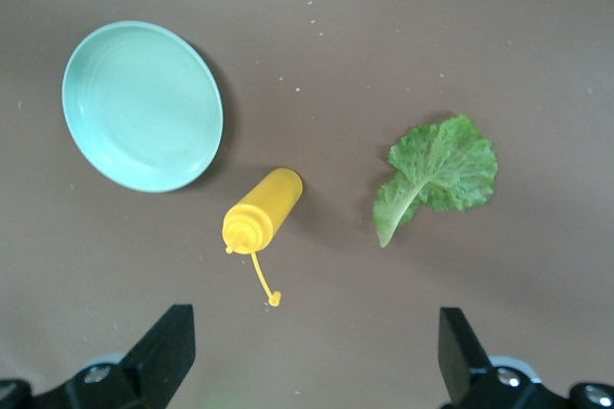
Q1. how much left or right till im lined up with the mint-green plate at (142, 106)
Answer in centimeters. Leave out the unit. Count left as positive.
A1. 23.5

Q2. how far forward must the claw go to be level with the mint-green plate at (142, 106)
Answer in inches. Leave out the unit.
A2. 14.0

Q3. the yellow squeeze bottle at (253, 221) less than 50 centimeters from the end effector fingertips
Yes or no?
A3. yes

